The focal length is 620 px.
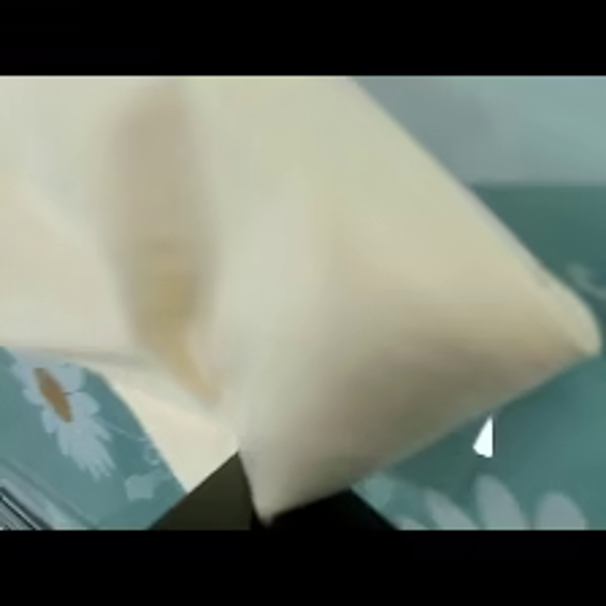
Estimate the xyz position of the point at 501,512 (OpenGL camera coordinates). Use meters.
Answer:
(0.065, -0.048, -0.169)

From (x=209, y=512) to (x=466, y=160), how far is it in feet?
0.312

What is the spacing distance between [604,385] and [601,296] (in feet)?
0.071

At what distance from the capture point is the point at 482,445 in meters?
0.165

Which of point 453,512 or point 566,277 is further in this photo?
point 453,512

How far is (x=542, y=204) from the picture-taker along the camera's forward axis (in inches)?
4.91

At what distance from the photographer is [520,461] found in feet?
0.518

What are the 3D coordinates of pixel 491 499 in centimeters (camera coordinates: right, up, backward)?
(6.3, -4.5, -17.0)

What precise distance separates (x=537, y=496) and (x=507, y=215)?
0.244 ft

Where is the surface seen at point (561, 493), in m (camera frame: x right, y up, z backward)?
(0.073, -0.039, -0.153)

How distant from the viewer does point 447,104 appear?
0.131m

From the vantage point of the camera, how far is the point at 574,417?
0.141 m

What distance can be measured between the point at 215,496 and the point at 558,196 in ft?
0.324

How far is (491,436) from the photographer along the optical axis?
162 mm

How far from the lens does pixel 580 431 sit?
142 millimetres

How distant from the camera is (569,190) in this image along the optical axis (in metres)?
0.120

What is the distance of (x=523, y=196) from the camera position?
5.00 inches
